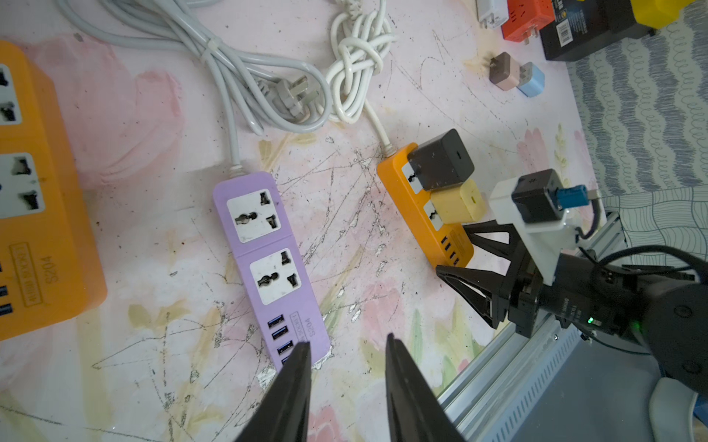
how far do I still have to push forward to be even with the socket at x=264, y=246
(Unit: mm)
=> approx. 108 mm
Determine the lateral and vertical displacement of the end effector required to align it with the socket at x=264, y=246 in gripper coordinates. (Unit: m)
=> left 0.069 m and down 0.024 m
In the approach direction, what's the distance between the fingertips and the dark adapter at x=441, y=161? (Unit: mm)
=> approx. 188 mm
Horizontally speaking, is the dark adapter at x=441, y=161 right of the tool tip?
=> yes
